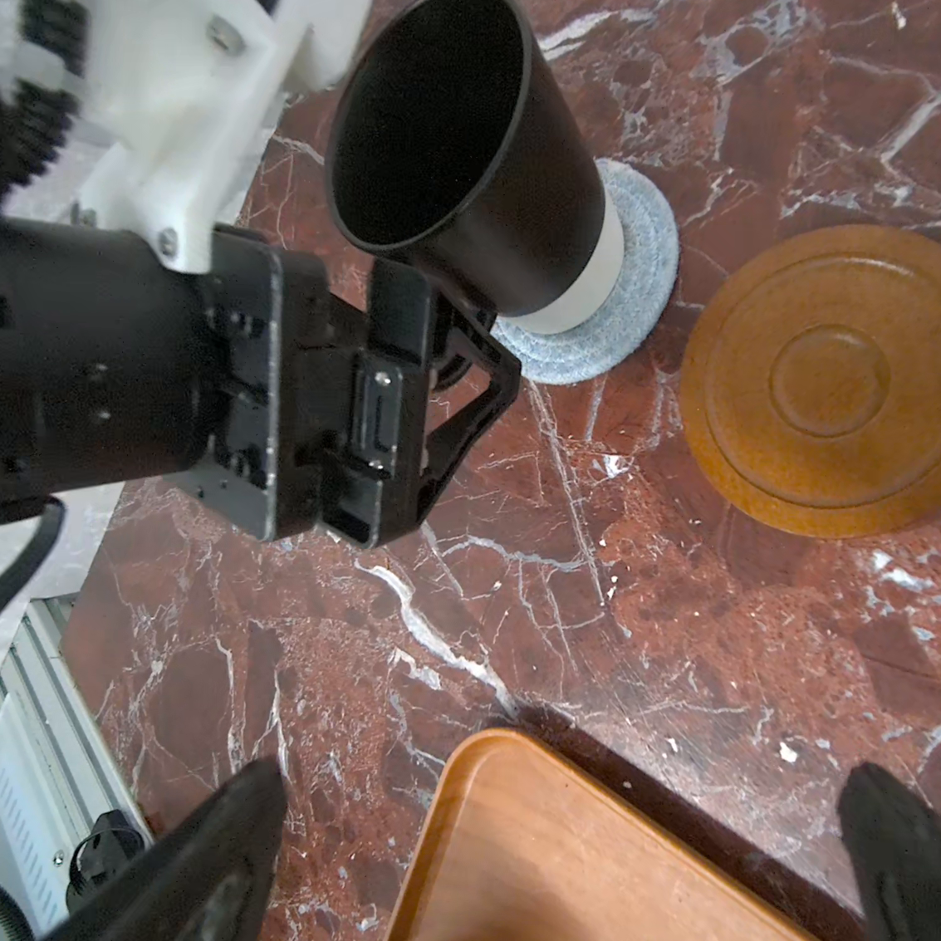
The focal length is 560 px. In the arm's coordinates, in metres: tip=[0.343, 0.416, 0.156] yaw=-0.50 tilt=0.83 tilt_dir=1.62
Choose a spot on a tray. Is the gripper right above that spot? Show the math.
Tray: pixel (555, 879)
Going straight down, the gripper lands at: (732, 678)
Error right in the picture ~ -0.077 m
Error up in the picture ~ -0.078 m
Picture right, in the arm's axes = (cos(yaw), sin(yaw)) = (cos(-0.50), sin(-0.50)) = (0.878, -0.479)
Picture up, in the arm's axes = (-sin(yaw), cos(yaw)) = (0.479, 0.878)
Move = error right * picture right + error up * picture up = -0.077 * (0.878, -0.479) + (-0.078) * (0.479, 0.878) = (-0.105, -0.032) m
New position = tip + move = (0.343, 0.416) + (-0.105, -0.032) = (0.238, 0.384) m
Length of the move = sqrt((-0.105)**2 + (-0.032)**2) = 0.110 m
Lined up (within 0.02 m)? 0.110 >= 0.02, so no
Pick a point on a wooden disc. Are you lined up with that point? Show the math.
Wooden disc: pixel (847, 378)
Going straight down, the gripper lands at: (732, 678)
Error right in the picture ~ 0.050 m
Error up in the picture ~ 0.103 m
Picture right, in the arm's axes = (cos(yaw), sin(yaw)) = (cos(-0.50), sin(-0.50)) = (0.878, -0.479)
Picture up, in the arm's axes = (-sin(yaw), cos(yaw)) = (0.479, 0.878)
Move = error right * picture right + error up * picture up = 0.050 * (0.878, -0.479) + 0.103 * (0.479, 0.878) = (0.093, 0.066) m
New position = tip + move = (0.343, 0.416) + (0.093, 0.066) = (0.436, 0.482) m
Length of the move = sqrt(0.093**2 + 0.066**2) = 0.114 m
Lined up (within 0.02 m)? 0.114 >= 0.02, so no
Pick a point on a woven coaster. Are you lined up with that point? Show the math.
Woven coaster: pixel (631, 310)
Going straight down, the gripper lands at: (732, 678)
Error right in the picture ~ -0.032 m
Error up in the picture ~ 0.147 m
Picture right, in the arm's axes = (cos(yaw), sin(yaw)) = (cos(-0.50), sin(-0.50)) = (0.878, -0.479)
Picture up, in the arm's axes = (-sin(yaw), cos(yaw)) = (0.479, 0.878)
Move = error right * picture right + error up * picture up = -0.032 * (0.878, -0.479) + 0.147 * (0.479, 0.878) = (0.042, 0.144) m
New position = tip + move = (0.343, 0.416) + (0.042, 0.144) = (0.385, 0.560) m
Length of the move = sqrt(0.042**2 + 0.144**2) = 0.150 m
Lined up (within 0.02 m)? 0.150 >= 0.02, so no
